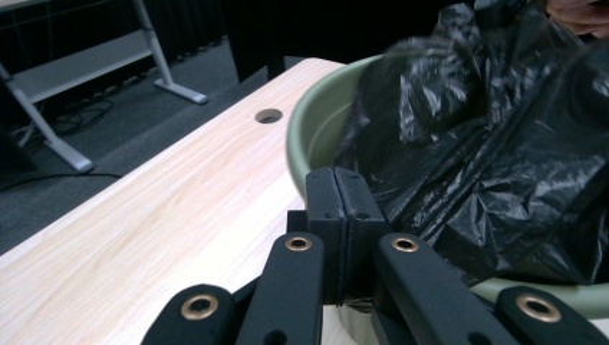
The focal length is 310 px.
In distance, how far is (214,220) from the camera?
0.396m

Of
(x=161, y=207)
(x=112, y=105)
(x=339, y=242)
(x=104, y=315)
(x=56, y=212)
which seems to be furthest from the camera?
(x=112, y=105)

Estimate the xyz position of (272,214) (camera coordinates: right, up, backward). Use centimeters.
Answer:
(-4.1, -5.3, -39.7)

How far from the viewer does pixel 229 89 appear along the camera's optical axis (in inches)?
81.58

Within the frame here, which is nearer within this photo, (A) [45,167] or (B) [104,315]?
(B) [104,315]

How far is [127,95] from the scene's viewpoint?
2.136m

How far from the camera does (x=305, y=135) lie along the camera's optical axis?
0.209m

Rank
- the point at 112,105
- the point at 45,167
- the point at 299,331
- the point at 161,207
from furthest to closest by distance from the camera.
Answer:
the point at 112,105 > the point at 45,167 > the point at 161,207 > the point at 299,331

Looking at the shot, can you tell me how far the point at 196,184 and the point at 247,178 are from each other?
74mm

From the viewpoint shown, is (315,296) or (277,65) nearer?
(315,296)

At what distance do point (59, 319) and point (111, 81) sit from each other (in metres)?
2.330

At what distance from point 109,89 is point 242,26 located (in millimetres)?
1232

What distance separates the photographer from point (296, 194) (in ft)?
1.375

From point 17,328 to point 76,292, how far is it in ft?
0.175

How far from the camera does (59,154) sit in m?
1.700

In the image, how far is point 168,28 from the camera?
7.545ft

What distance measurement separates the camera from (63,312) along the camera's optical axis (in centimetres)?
31.8

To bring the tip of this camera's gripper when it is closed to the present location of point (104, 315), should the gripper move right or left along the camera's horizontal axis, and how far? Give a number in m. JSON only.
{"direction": "left", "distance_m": 0.213}

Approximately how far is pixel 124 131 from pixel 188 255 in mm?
1755

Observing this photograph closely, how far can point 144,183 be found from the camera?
454 millimetres

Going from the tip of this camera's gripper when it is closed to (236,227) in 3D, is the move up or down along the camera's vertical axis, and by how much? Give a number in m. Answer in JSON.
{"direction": "down", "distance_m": 0.060}

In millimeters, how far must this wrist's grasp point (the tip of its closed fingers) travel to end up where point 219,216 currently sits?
315

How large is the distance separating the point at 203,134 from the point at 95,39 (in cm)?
191.5

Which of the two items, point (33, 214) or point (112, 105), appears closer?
point (33, 214)

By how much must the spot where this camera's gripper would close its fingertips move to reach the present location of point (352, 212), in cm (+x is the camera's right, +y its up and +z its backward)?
(0.3, -0.3, 2.9)

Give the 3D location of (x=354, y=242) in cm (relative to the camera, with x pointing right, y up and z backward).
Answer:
(1.3, -1.8, -8.2)

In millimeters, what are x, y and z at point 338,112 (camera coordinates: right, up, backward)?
(27, 48, -249)
